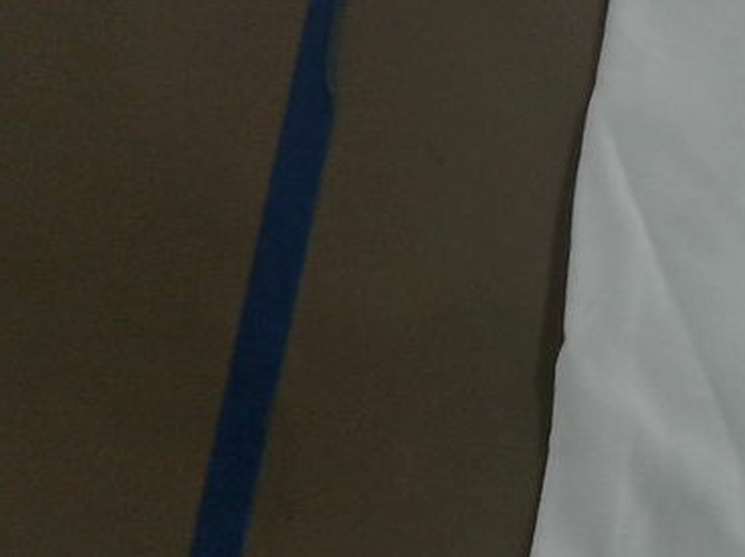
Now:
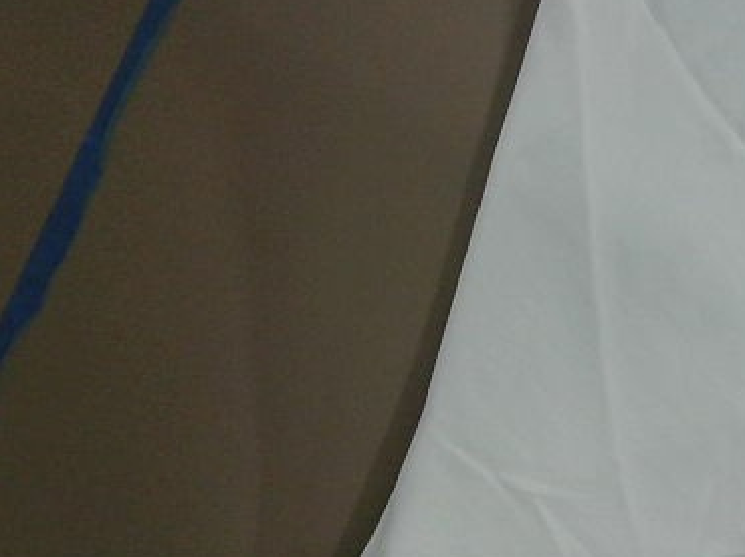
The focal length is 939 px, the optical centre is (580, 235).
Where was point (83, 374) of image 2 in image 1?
out of view
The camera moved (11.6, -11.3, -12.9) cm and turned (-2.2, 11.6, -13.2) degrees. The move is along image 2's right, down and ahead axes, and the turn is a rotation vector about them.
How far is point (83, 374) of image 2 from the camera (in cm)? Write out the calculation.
Same point in image 1: out of view, so can't triangulate
Depth ≈ 31.1 cm
